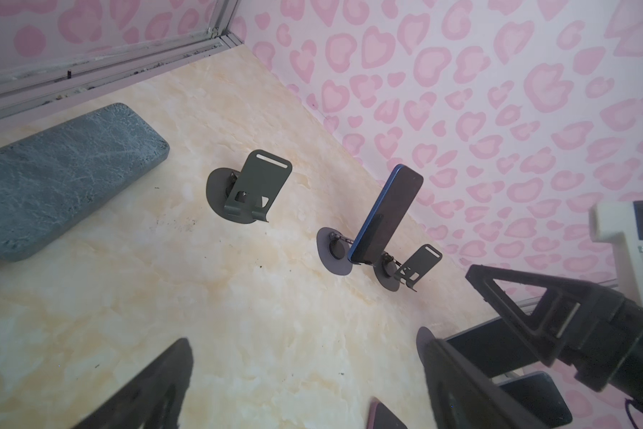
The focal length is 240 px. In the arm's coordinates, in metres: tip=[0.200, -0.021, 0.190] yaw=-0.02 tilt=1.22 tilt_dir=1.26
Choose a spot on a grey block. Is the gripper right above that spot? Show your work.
Grey block: pixel (45, 180)
Spot straight below the gripper: (171, 388)
Gap right in the picture ≈ -0.141 m
Gap up in the picture ≈ 0.122 m
Picture right, in the arm's axes = (cos(yaw), sin(yaw)) = (cos(-0.02), sin(-0.02)) = (1.000, -0.020)
Picture up, in the arm's axes = (-sin(yaw), cos(yaw)) = (0.020, 1.000)
Move = gap right · picture right + gap up · picture up = -0.141 · (1.000, -0.020) + 0.122 · (0.020, 1.000) = (-0.139, 0.125) m
Target = tip + move = (0.200, -0.021) + (-0.139, 0.125) = (0.061, 0.104) m
Length of the move = √((-0.139)² + 0.125²) = 0.187 m
Lined up (within 0.02 m)? 0.187 ≥ 0.02, so no
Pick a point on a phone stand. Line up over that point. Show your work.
Phone stand: pixel (241, 193)
Spot straight below the gripper: (171, 388)
Gap right in the picture ≈ 0.010 m
Gap up in the picture ≈ 0.184 m
Picture right, in the arm's axes = (cos(yaw), sin(yaw)) = (cos(-0.02), sin(-0.02)) = (1.000, -0.020)
Picture up, in the arm's axes = (-sin(yaw), cos(yaw)) = (0.020, 1.000)
Move = gap right · picture right + gap up · picture up = 0.010 · (1.000, -0.020) + 0.184 · (0.020, 1.000) = (0.014, 0.184) m
Target = tip + move = (0.200, -0.021) + (0.014, 0.184) = (0.214, 0.163) m
Length of the move = √(0.014² + 0.184²) = 0.185 m
Lined up before moving (within 0.02 m)? 0.185 ≥ 0.02, so no
